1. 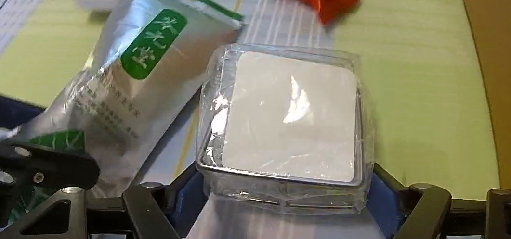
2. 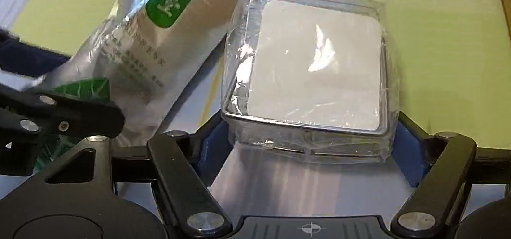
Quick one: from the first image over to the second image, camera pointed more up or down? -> down
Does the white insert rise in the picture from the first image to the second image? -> yes
